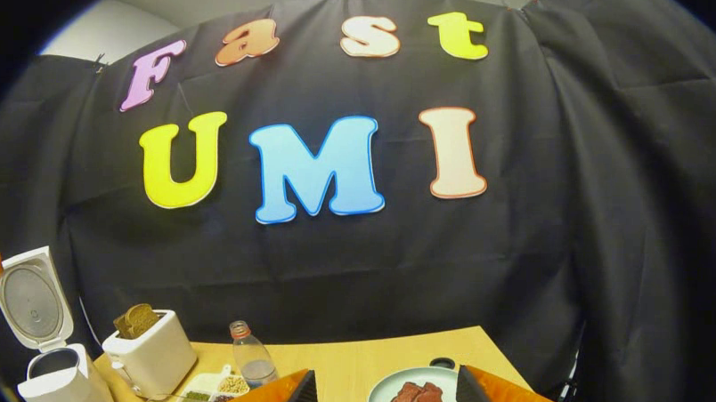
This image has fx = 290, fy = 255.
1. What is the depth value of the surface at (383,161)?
30.2 inches or so.
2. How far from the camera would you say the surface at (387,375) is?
The depth is 17.4 inches.
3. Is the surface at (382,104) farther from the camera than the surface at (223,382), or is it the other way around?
I think the surface at (382,104).
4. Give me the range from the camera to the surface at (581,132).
Estimated at 25.4 inches.
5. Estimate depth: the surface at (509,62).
31.0 inches from the camera.
